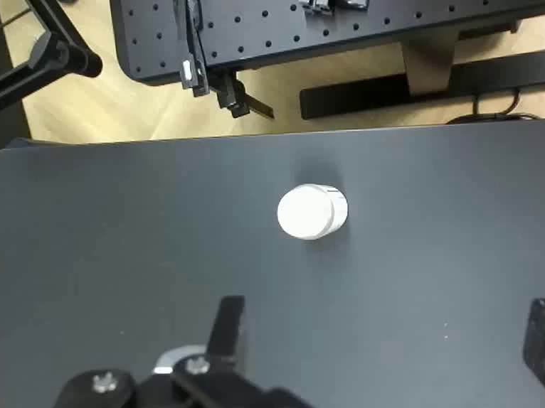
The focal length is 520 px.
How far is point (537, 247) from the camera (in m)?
0.50
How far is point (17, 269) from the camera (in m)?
0.66
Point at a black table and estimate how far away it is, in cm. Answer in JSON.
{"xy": [119, 234], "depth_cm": 62.0}
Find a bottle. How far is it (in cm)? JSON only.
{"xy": [309, 212], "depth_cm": 44.7}
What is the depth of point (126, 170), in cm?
60.6
